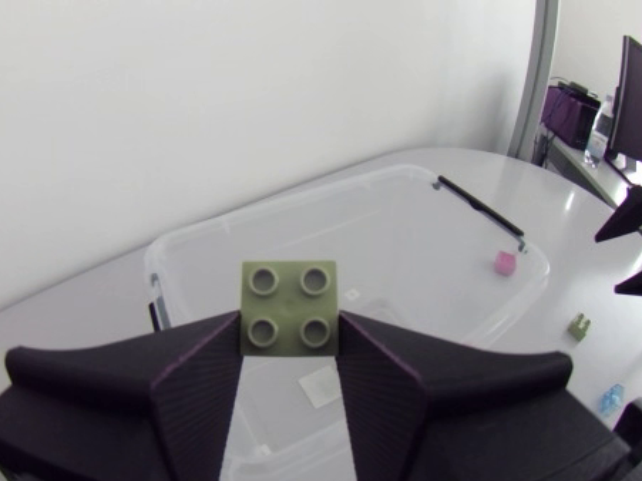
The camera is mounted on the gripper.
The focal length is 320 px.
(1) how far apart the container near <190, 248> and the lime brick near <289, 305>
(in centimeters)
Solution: about 16.7 centimeters
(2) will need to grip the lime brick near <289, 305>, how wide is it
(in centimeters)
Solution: about 3.0 centimeters
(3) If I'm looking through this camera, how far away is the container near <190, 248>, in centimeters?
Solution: about 24.5 centimeters
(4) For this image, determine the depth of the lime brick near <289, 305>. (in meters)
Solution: about 0.098 meters
